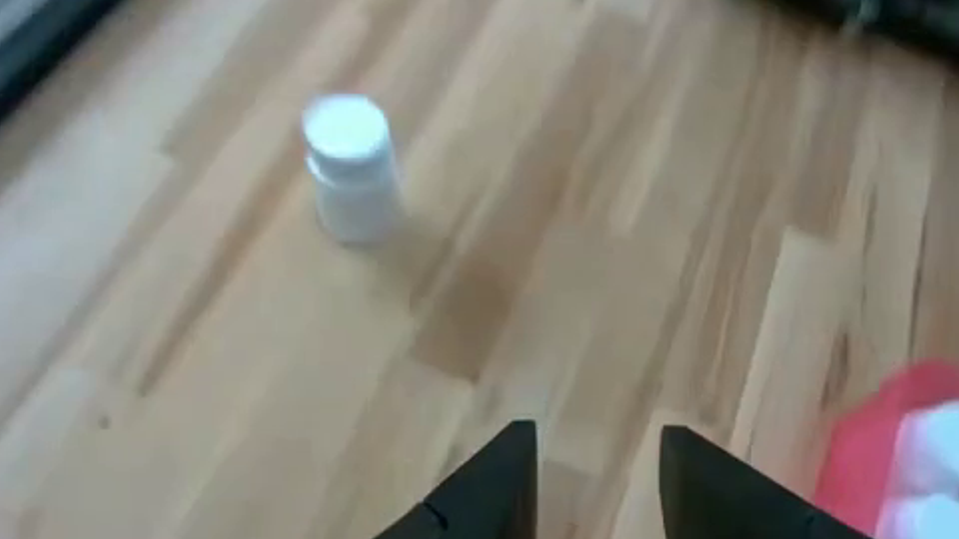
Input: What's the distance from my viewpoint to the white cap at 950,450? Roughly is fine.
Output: Looks like 11in.
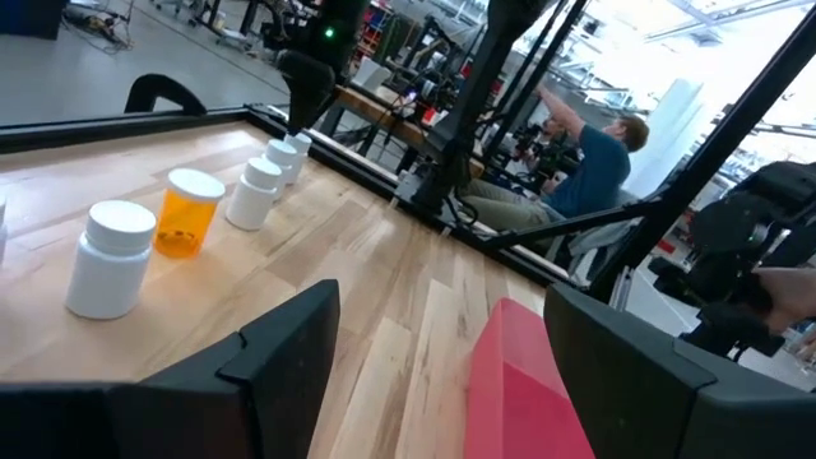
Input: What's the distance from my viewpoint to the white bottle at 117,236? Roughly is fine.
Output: Looks like 10in.
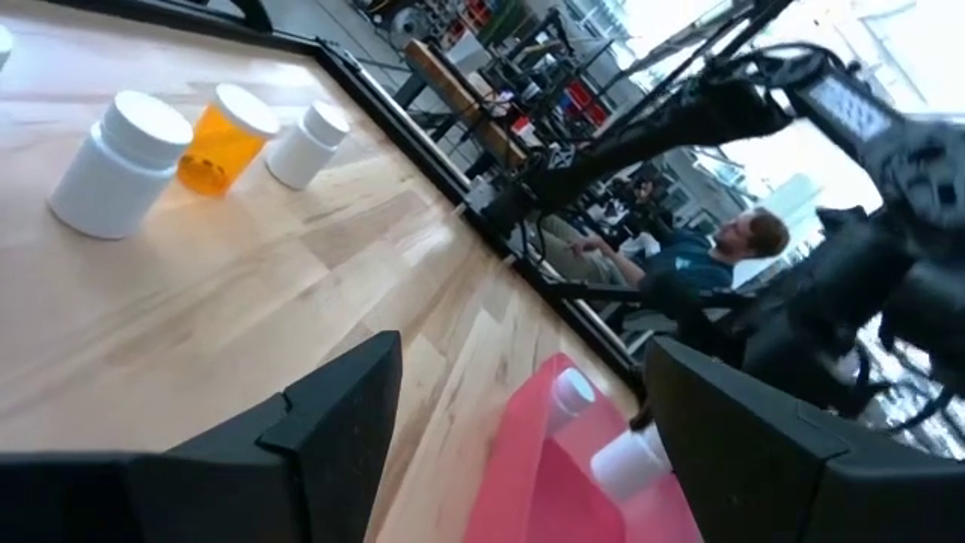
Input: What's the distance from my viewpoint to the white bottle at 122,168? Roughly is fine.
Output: Looks like 9in.
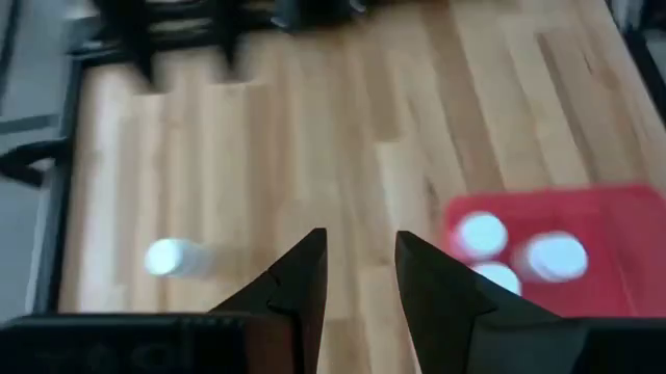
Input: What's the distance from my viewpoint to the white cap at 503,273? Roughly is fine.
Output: Looks like 11in.
